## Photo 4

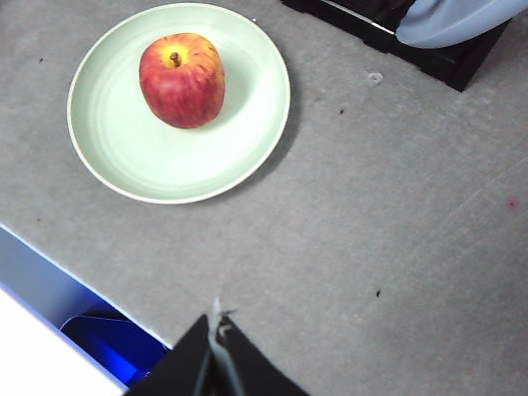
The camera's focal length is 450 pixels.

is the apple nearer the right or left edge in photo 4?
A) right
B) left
B
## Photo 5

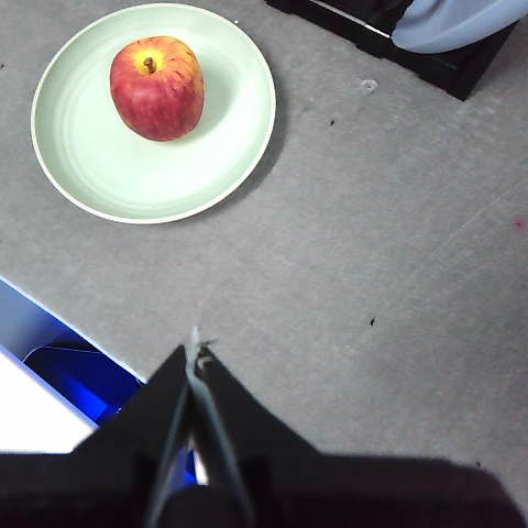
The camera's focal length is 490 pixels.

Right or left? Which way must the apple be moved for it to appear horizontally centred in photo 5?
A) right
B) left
A
